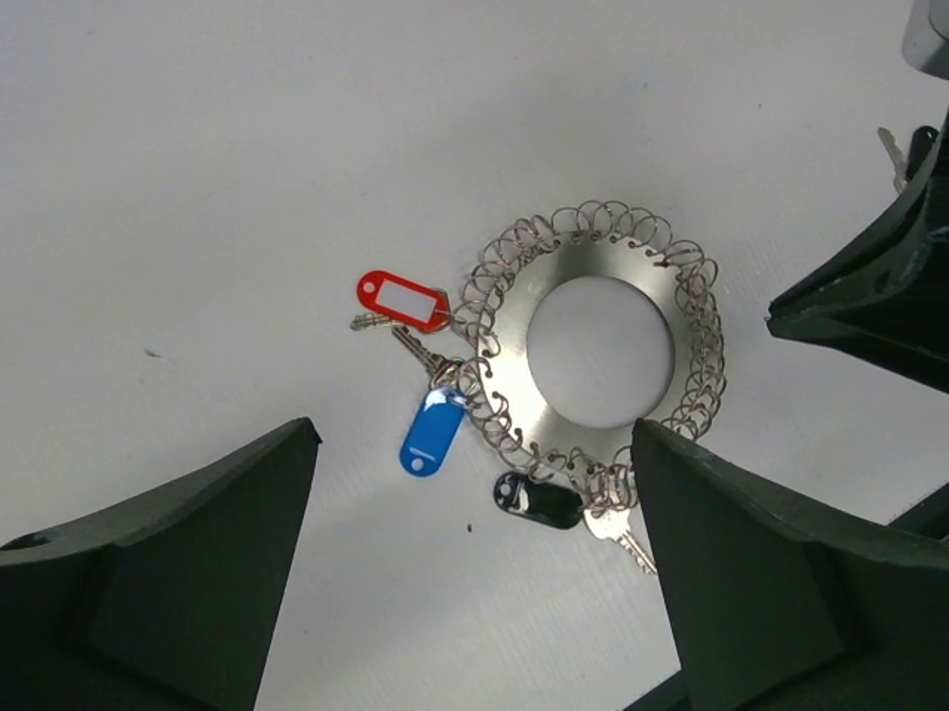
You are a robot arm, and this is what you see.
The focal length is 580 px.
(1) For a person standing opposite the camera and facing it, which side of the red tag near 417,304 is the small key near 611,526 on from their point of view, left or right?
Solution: left
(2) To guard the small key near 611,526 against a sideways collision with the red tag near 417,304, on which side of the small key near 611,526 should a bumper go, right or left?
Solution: left
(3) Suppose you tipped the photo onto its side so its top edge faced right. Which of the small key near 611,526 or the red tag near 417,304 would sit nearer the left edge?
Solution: the small key
